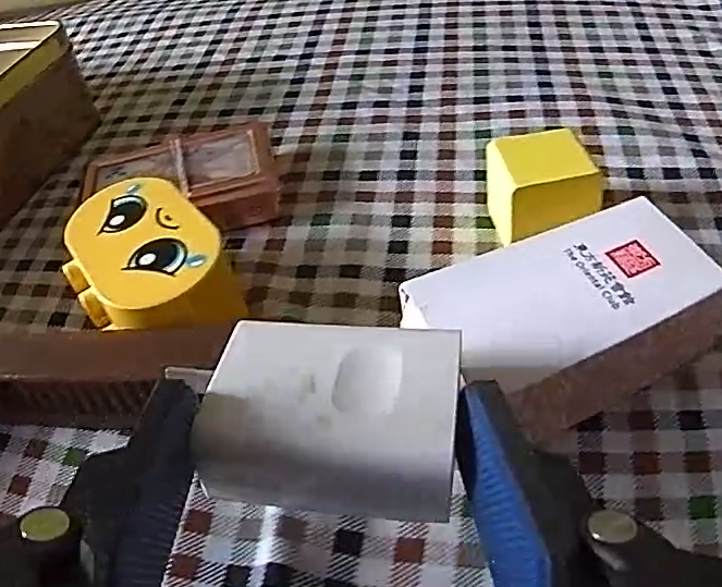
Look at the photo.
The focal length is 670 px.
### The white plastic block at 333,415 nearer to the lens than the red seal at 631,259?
yes

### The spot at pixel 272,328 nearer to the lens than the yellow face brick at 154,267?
yes

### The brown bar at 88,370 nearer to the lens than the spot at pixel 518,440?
no

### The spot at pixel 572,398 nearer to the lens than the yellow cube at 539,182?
yes

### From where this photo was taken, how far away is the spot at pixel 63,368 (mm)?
160 millimeters

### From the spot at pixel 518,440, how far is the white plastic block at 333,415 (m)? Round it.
0.03 meters

